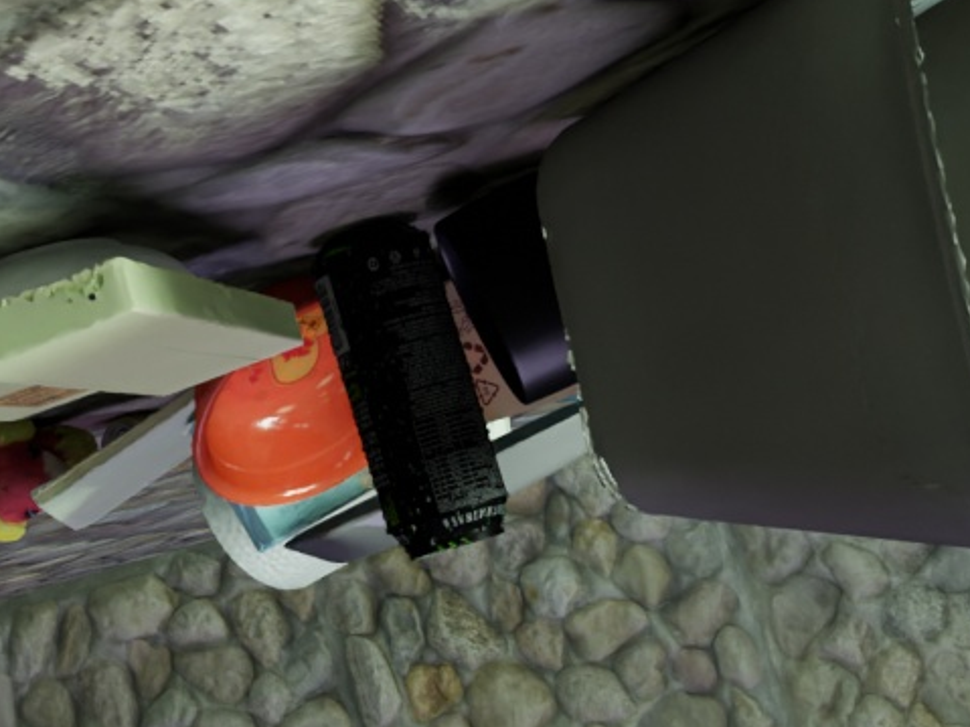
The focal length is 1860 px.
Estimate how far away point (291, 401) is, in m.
0.91
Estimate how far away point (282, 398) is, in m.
0.84
